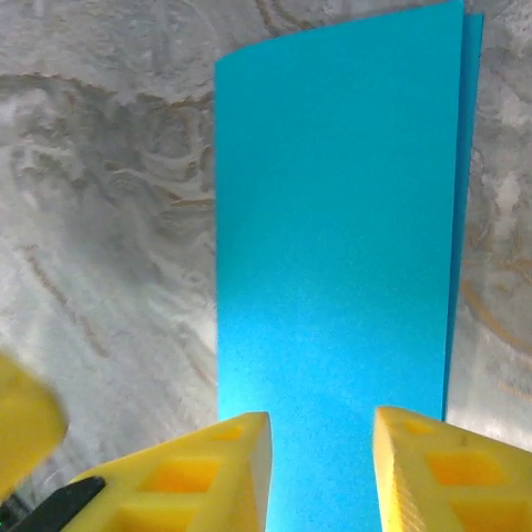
fingertips to the paper located at <334, 223> along approach axis (millimetres) ... 67
in-plane offset from the tool axis to the paper located at <334, 223> (millimetres) ... right 4, then up 23
